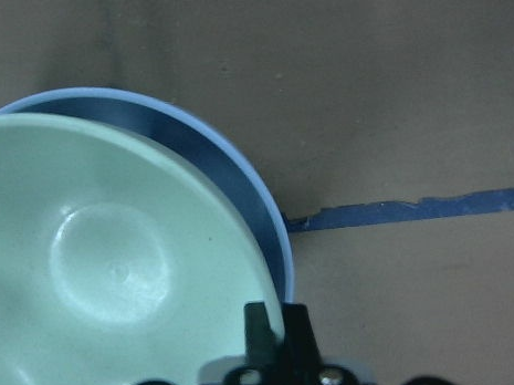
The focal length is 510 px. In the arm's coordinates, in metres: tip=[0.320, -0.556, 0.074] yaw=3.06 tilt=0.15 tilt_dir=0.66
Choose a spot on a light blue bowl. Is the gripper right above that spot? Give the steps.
Light blue bowl: at (165, 123)
Spot straight below the gripper: (281, 269)
Offset right in the picture ~ -0.048 m
Offset up in the picture ~ 0.059 m
Picture right, in the arm's axes = (cos(yaw), sin(yaw)) = (cos(3.06), sin(3.06)) = (-0.997, 0.082)
Picture up, in the arm's axes = (-sin(yaw), cos(yaw)) = (-0.082, -0.997)
Move = offset right * picture right + offset up * picture up = -0.048 * (-0.997, 0.082) + 0.059 * (-0.082, -0.997) = (0.043, -0.063) m
Goal = tip + move = (0.320, -0.556) + (0.043, -0.063) = (0.363, -0.619) m
Length of the move = sqrt(0.043**2 + (-0.063)**2) = 0.076 m
Lined up (within 0.02 m)? 0.076 >= 0.02, so no
